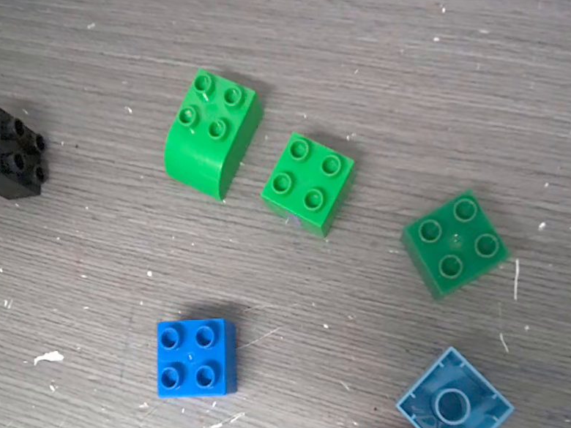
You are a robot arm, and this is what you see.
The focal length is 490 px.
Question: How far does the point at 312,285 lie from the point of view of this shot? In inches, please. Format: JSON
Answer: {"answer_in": 8.9}

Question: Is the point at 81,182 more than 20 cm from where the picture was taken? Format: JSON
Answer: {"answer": true}

